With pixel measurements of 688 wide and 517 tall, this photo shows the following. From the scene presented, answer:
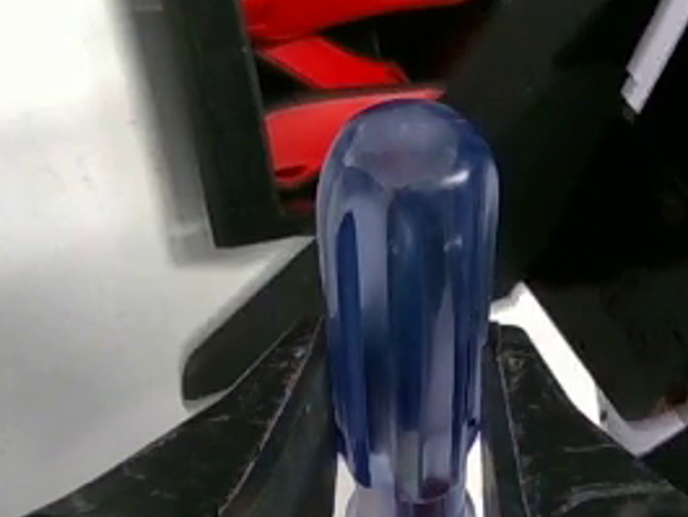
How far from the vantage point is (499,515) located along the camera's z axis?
82 mm

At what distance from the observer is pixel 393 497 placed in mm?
134

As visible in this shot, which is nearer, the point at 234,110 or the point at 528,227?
the point at 528,227

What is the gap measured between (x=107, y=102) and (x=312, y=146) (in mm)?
84

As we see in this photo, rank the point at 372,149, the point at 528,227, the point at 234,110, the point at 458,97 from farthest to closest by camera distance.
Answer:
the point at 234,110
the point at 528,227
the point at 458,97
the point at 372,149

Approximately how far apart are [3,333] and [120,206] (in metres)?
0.068

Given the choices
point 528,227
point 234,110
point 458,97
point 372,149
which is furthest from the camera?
point 234,110

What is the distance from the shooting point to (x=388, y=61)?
1.701 feet

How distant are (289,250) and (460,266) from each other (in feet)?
1.205

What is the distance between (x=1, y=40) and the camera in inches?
14.14

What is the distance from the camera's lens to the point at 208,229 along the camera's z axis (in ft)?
1.433

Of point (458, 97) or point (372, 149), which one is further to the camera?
point (458, 97)

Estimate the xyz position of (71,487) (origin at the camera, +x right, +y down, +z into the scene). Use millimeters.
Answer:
(-97, 82, 379)

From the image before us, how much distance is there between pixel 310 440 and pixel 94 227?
0.952 feet

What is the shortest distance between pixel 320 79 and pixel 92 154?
117 millimetres

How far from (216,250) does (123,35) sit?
96mm

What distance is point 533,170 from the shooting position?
178mm

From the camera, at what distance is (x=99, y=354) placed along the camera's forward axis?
15.38 inches

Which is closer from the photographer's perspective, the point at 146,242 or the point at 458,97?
the point at 458,97

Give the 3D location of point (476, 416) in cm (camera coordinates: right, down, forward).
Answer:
(1.7, 2.0, 13.1)

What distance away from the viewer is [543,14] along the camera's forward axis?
0.162 metres

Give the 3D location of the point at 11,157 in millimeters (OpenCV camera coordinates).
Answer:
(-113, -35, 362)

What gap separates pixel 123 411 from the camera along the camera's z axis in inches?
15.72
